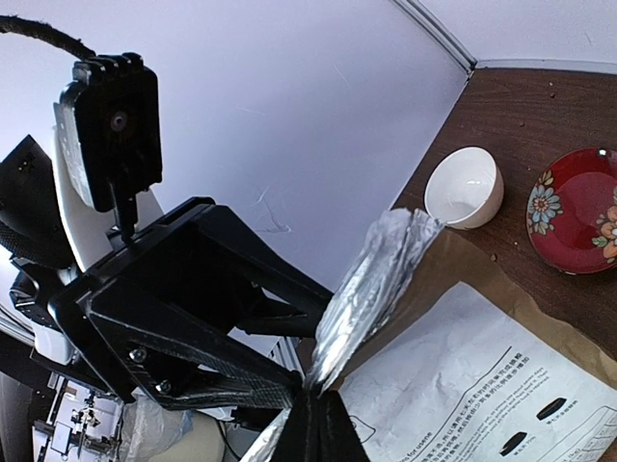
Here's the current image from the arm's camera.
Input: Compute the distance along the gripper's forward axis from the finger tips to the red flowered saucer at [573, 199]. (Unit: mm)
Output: 223 mm.
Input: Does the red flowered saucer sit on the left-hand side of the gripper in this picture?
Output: No.
